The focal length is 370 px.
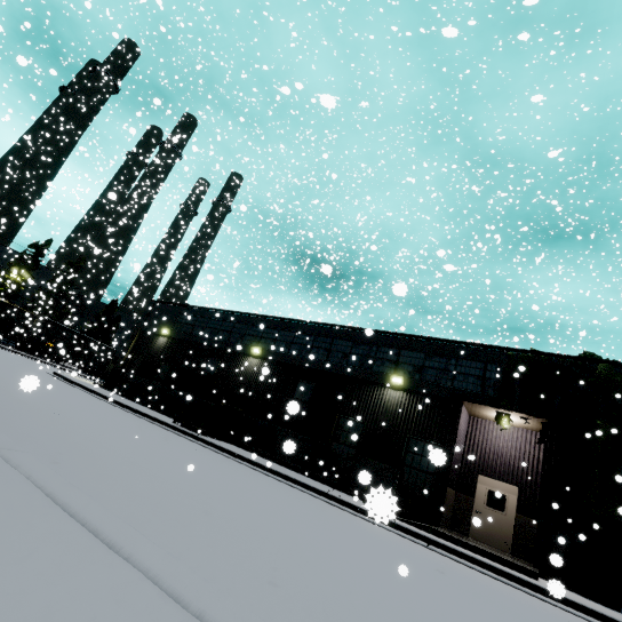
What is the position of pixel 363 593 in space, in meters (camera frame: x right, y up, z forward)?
(0.60, -3.34, 4.38)

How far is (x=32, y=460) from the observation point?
3.34 m

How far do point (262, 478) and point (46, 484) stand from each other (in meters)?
10.4

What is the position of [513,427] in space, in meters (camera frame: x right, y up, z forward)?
(8.89, -5.16, 16.53)

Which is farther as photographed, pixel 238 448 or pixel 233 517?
pixel 238 448

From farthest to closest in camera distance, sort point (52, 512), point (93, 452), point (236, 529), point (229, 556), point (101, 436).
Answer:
1. point (101, 436)
2. point (93, 452)
3. point (236, 529)
4. point (229, 556)
5. point (52, 512)

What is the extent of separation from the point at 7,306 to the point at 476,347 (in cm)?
5543

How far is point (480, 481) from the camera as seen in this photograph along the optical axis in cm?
1627

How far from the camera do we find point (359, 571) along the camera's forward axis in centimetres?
537

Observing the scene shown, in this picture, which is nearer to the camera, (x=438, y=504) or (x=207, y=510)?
(x=207, y=510)

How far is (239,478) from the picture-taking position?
400 inches

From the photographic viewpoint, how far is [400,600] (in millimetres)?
4713

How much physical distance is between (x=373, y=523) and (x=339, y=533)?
440 centimetres

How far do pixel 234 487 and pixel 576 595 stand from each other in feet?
36.9

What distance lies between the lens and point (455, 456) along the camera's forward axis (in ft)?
51.4

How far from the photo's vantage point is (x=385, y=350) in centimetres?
1896

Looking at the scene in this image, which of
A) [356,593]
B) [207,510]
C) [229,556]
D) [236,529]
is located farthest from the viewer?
[207,510]

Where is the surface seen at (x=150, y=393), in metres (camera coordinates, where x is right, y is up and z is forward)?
(-11.39, -5.95, 25.54)

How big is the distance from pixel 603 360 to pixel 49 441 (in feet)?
57.6

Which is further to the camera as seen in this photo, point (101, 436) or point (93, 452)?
point (101, 436)

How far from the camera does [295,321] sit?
22321 millimetres

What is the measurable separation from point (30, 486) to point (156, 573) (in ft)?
4.61

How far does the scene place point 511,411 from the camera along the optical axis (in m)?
14.6
